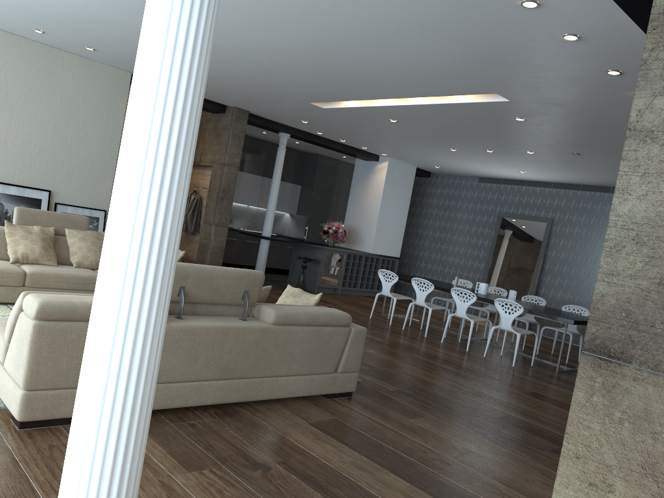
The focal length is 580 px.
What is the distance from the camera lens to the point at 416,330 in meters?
8.95

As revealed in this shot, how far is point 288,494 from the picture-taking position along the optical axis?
287 cm

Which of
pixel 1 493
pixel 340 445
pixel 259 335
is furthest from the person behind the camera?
pixel 259 335

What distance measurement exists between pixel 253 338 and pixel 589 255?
28.2 ft

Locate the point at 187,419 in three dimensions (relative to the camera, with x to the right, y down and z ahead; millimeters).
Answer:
(-910, 1069, 3612)

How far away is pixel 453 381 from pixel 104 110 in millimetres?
5941

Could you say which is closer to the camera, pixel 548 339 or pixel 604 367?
pixel 604 367

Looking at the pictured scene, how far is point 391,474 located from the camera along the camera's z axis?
11.0ft

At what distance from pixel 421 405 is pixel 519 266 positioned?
7394mm

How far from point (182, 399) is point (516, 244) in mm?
9376

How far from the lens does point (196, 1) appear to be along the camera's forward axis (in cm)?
130

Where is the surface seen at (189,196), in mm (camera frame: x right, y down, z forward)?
(-2537, -931, 10252)

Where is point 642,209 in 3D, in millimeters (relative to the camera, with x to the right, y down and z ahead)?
(1356, -171, 2509)

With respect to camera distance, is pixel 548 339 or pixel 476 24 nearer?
pixel 476 24

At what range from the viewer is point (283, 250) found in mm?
13467

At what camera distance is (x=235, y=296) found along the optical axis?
403 centimetres

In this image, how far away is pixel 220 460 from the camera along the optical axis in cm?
312

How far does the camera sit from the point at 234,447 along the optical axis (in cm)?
332

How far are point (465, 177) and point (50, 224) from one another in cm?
898

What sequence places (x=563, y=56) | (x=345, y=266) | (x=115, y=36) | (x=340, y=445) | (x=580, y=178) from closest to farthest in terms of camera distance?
(x=340, y=445) → (x=563, y=56) → (x=115, y=36) → (x=580, y=178) → (x=345, y=266)

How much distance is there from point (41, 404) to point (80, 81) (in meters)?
5.96

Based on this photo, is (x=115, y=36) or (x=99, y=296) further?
(x=115, y=36)

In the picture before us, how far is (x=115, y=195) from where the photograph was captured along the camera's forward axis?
1.31m
